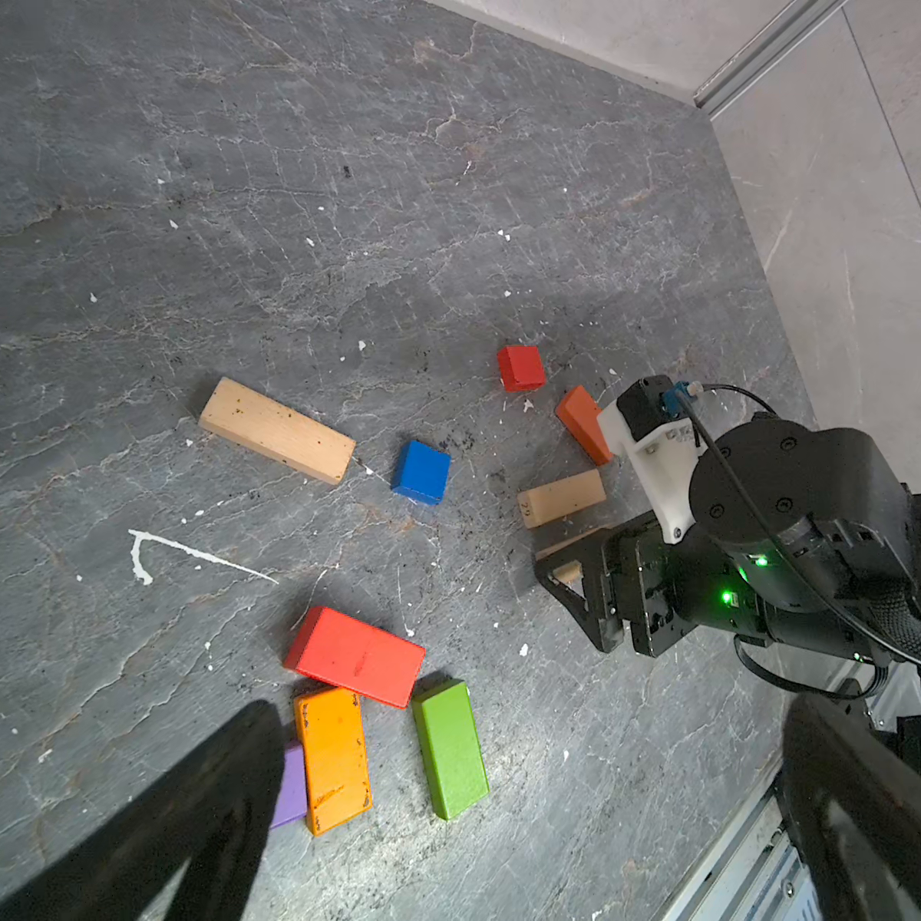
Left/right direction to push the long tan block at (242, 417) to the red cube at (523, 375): right.
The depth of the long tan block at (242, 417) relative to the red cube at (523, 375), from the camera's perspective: closer.
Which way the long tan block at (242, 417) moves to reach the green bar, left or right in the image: right.
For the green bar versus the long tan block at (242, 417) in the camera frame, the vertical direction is down.
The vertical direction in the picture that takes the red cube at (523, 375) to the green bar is down.
